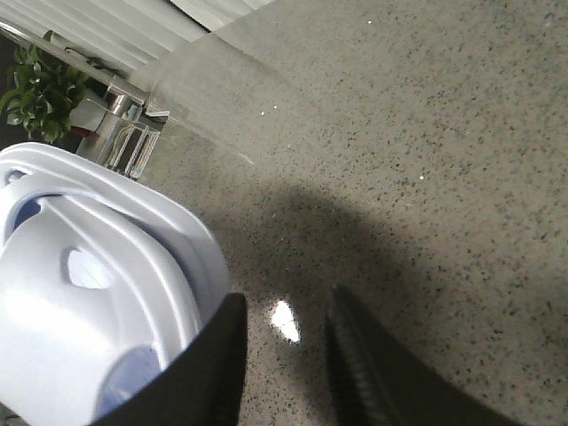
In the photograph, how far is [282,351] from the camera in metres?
0.315

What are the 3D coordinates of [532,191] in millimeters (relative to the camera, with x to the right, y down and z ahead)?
(122, -6, 218)

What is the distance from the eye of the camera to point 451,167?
26.4 centimetres

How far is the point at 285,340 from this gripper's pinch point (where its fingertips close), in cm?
21.2

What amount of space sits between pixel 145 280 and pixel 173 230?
2.1cm

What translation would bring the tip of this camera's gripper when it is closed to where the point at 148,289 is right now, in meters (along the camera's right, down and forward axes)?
(-0.048, -0.003, 0.031)

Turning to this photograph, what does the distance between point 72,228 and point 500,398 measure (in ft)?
0.638

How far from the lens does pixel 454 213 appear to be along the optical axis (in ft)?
0.814

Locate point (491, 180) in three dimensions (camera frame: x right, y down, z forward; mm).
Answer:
(111, -13, 239)

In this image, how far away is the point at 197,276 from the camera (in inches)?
6.20

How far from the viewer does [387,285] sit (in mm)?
264

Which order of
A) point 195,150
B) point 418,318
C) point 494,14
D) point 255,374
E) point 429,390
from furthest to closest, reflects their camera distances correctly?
point 195,150, point 255,374, point 494,14, point 418,318, point 429,390

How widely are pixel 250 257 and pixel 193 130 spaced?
1.207 ft

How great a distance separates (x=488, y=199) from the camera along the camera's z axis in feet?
0.773

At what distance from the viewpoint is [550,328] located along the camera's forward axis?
187mm

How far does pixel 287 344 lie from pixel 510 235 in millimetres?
170

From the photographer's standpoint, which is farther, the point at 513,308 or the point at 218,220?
the point at 218,220

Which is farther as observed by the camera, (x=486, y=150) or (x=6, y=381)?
(x=486, y=150)

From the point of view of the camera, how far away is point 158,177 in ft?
2.499

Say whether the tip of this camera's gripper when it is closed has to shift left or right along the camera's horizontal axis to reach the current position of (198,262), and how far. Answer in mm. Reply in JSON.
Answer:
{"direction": "left", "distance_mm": 33}

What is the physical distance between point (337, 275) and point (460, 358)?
105 mm

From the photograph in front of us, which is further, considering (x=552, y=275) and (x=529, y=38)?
(x=529, y=38)

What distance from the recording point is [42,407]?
17.5 centimetres

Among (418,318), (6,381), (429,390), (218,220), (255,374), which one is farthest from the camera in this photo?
(218,220)

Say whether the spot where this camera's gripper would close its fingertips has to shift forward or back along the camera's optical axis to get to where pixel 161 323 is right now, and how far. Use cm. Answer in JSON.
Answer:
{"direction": "forward", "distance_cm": 2.6}

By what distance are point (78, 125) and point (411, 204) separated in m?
1.646

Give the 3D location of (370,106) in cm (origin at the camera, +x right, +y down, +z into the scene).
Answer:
(6.8, -7.9, 35.4)
